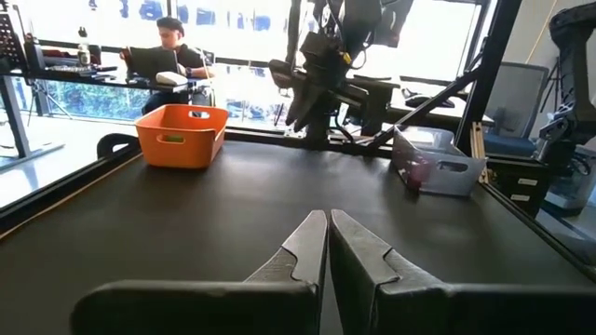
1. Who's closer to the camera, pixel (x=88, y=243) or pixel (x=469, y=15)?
pixel (x=88, y=243)
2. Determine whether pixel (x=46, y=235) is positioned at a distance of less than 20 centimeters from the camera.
no
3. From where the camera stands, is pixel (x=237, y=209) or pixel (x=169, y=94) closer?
pixel (x=237, y=209)
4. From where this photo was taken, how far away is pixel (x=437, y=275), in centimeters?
34.8
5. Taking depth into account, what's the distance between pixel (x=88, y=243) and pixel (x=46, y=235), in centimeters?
5.3
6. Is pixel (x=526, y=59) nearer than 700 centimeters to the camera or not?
yes
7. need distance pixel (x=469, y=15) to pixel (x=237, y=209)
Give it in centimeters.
336.5
